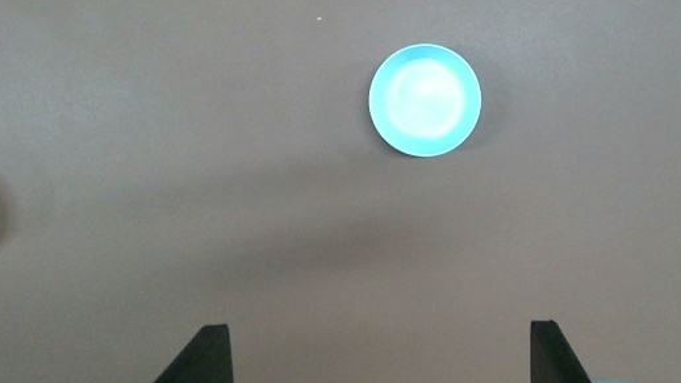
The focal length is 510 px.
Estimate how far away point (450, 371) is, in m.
0.62
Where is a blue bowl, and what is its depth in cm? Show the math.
Pixel: (425, 103)
Endpoints: (425, 44), (425, 155)
Size in pixels = 155 − 44 = 111 px
Actual size ≈ 12.4 cm
Distance = focal length × actual size ÷ size in pixels = 510 × 12.4 ÷ 111 = 57.0 cm
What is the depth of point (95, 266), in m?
0.62
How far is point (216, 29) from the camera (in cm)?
58.4
